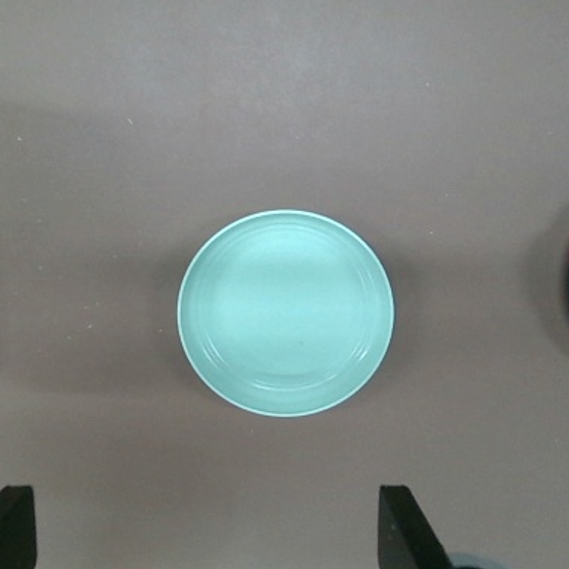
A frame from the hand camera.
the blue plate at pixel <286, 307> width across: 7.9 inches
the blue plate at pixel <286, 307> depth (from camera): 21.9 inches
